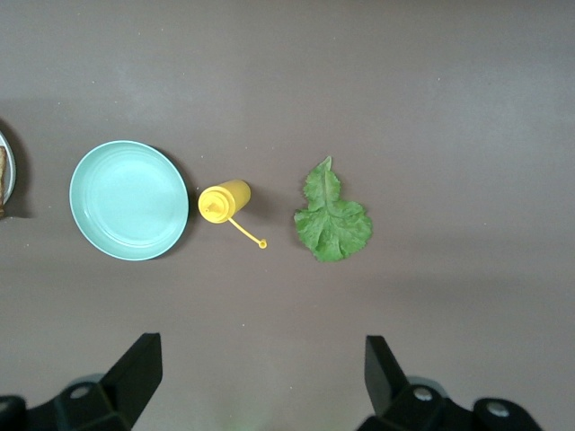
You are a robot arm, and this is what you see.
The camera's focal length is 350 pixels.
The mint green plate near (128, 195) is the target. Which way does the yellow squeeze bottle have to move in the image to reach it, right or left? Answer: left
Which side is the yellow squeeze bottle on compared to the leaf in the image, right or left? Answer: left
Would the robot find the mint green plate near (128, 195) too wide for its fingers, which open to 300 mm? Answer: no
